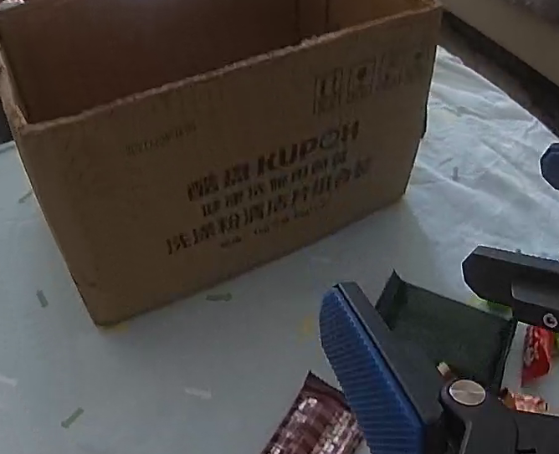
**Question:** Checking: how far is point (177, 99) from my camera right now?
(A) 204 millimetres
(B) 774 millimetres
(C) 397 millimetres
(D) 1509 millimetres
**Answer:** (A)

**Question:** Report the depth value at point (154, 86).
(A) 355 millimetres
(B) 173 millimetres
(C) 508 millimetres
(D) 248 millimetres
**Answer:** (A)

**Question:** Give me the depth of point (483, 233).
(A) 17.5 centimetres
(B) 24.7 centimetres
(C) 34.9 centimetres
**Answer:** (C)

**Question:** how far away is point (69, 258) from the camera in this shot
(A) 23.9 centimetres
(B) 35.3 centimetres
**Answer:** (A)

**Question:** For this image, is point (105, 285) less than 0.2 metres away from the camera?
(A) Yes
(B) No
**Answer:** (B)

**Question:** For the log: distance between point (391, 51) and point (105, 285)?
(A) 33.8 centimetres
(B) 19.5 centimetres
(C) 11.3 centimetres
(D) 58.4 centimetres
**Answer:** (B)

